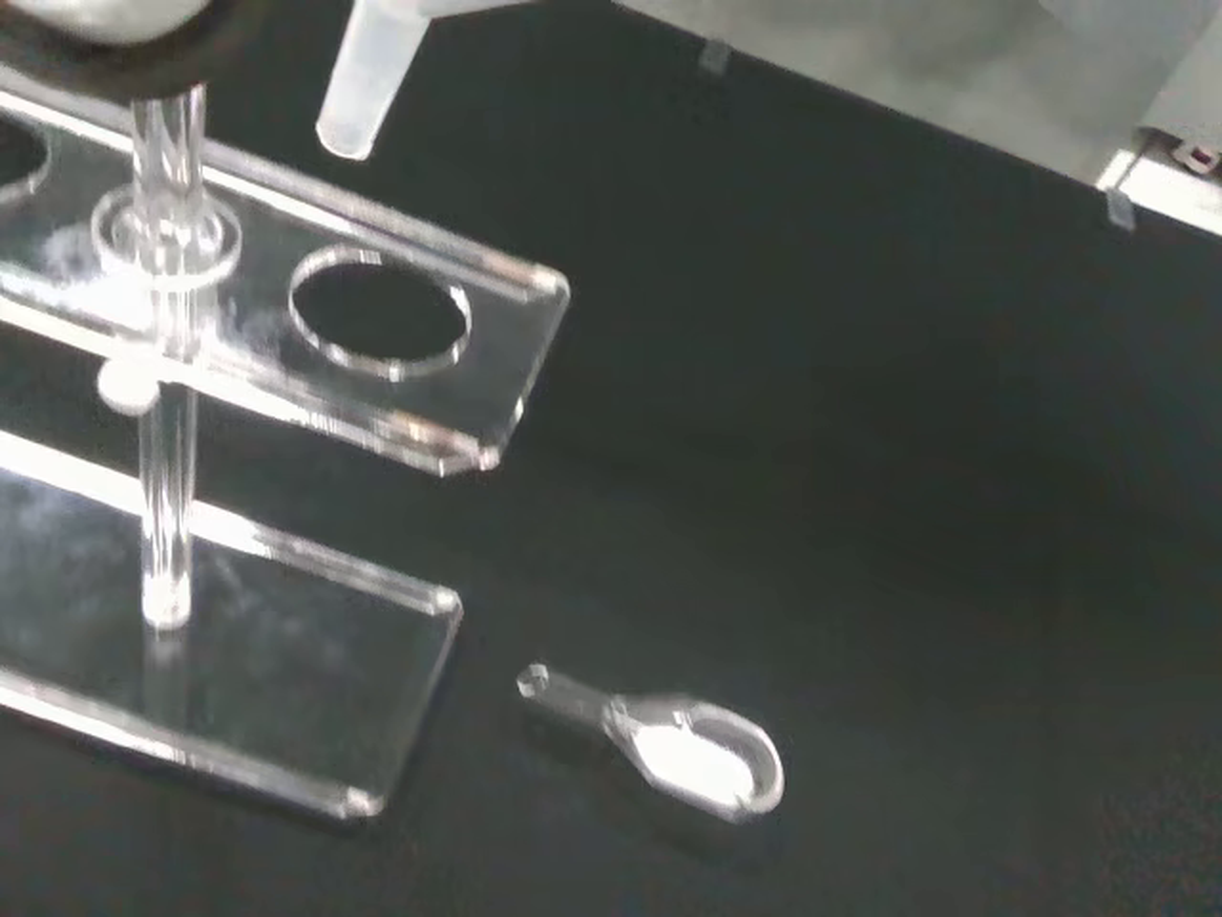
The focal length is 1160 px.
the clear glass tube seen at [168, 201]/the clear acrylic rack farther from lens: the clear acrylic rack
